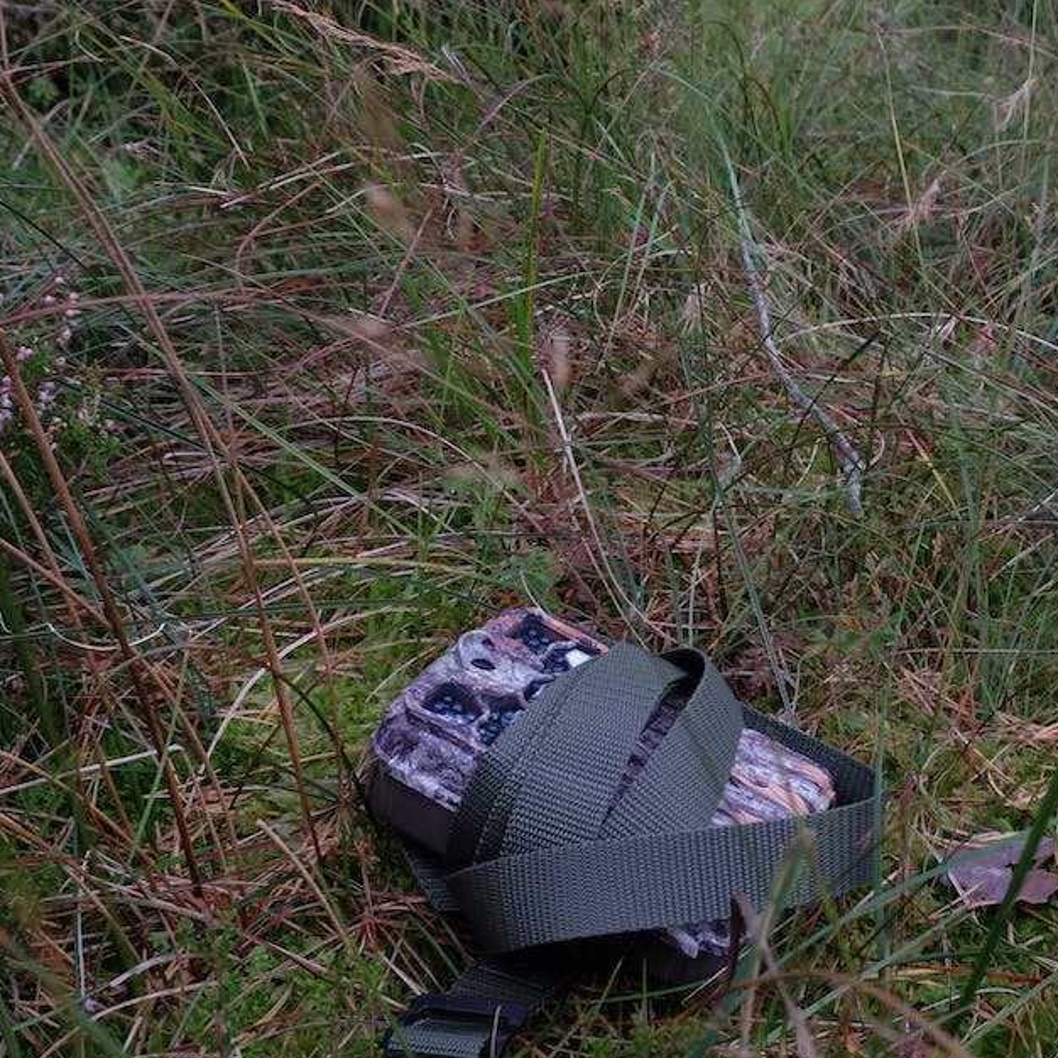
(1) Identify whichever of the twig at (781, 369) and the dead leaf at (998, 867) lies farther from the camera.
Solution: The twig
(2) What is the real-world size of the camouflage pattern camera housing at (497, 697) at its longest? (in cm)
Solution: 13.2 cm
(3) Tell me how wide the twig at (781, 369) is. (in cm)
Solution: 0.4 cm
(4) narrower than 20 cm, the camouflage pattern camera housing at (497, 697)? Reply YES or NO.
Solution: YES
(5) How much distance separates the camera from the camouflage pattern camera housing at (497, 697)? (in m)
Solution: 0.571 m
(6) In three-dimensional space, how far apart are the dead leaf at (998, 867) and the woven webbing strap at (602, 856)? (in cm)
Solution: 12.8 cm
